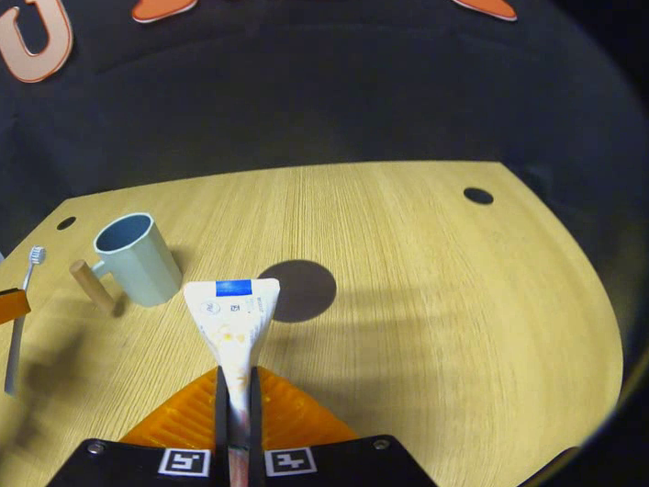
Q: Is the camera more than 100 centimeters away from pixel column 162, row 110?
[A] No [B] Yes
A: A
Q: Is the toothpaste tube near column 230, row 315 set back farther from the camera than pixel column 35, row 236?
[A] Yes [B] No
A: B
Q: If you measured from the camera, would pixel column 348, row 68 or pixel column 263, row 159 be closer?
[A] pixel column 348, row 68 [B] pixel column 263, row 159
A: A
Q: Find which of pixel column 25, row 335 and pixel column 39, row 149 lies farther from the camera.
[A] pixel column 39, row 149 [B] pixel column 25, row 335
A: A
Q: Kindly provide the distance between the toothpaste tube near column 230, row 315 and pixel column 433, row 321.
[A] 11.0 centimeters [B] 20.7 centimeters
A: B
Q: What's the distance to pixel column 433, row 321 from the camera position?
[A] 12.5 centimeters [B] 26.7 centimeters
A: B
